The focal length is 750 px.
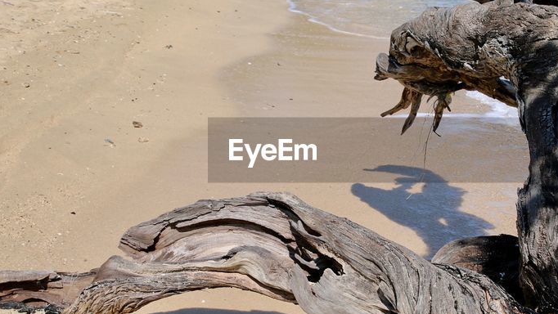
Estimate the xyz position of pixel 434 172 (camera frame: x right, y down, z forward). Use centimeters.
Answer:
(129, 13, 610)

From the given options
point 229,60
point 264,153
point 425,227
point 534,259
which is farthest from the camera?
point 229,60

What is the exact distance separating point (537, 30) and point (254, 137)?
3.95 meters

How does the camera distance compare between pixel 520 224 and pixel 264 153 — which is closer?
pixel 520 224

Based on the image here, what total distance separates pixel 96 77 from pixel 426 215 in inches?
160

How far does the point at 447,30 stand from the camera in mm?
3463

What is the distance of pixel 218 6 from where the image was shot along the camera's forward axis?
12407mm

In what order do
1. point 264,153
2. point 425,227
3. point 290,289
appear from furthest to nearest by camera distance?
point 264,153
point 425,227
point 290,289

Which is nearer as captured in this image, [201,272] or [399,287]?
[399,287]

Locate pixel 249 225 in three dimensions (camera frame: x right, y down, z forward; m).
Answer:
(-0.12, 0.29, 3.19)

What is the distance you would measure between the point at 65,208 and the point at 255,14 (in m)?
7.45

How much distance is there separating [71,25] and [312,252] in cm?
732

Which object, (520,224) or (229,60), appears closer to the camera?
(520,224)

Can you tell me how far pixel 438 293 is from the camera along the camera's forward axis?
8.37 ft

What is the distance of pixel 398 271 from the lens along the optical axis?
2695 millimetres

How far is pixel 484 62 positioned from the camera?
3353mm

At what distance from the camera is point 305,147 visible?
21.6 ft

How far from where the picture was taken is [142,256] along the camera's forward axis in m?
3.40

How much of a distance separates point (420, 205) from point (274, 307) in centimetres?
175

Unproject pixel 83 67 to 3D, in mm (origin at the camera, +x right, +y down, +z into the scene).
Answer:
(-2021, -934, 8047)

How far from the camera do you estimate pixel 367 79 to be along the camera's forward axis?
862cm

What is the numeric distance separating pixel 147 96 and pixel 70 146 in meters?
1.50

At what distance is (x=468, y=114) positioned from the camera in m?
7.56
